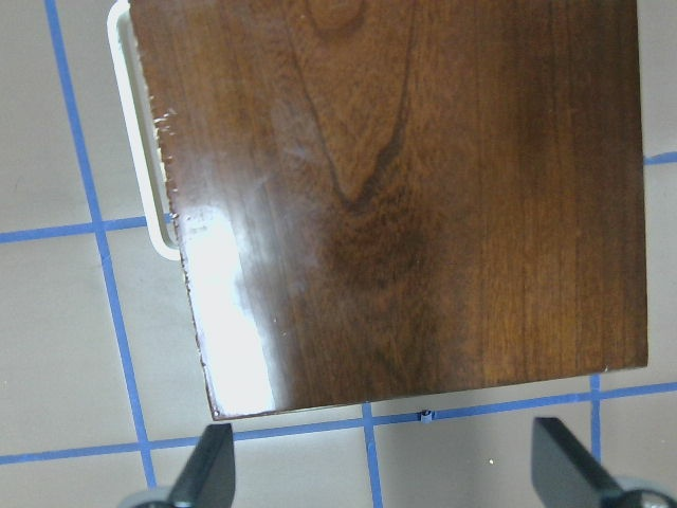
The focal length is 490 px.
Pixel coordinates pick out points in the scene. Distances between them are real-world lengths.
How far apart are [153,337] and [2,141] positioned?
237 millimetres

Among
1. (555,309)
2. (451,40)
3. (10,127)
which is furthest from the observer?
(10,127)

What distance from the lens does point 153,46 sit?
251 millimetres

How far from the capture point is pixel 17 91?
460 millimetres

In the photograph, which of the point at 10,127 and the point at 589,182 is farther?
the point at 10,127

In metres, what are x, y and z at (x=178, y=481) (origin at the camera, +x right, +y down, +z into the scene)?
(-0.038, 0.053, 0.115)

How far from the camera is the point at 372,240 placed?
27.3 centimetres

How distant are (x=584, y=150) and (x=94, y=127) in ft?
1.388

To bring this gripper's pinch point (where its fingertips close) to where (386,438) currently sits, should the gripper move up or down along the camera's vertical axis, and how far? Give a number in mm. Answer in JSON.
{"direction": "down", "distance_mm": 138}

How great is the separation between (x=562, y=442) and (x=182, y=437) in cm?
48.1

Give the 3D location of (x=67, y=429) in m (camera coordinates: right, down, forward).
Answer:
(-0.293, 0.185, 0.522)

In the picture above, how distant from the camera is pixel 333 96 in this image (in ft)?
0.848

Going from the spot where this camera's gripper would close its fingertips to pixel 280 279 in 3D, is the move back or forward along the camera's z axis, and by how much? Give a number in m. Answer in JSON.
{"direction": "forward", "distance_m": 0.116}

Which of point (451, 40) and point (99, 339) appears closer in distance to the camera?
point (451, 40)

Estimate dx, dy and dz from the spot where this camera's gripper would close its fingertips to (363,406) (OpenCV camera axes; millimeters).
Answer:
(11, 102, 360)

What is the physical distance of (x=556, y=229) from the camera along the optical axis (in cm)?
27.2

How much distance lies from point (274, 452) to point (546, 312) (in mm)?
359

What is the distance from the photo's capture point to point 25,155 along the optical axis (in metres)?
0.471

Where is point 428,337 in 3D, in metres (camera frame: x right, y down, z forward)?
(0.051, 0.047, 0.283)

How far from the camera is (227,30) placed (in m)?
0.251

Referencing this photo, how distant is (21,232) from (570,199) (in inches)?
19.37

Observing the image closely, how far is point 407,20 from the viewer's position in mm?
253

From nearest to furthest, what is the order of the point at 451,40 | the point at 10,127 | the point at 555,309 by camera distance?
the point at 451,40 < the point at 555,309 < the point at 10,127

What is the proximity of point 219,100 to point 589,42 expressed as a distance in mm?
195

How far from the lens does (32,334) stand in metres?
0.503

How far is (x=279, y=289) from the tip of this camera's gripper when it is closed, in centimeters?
13.2
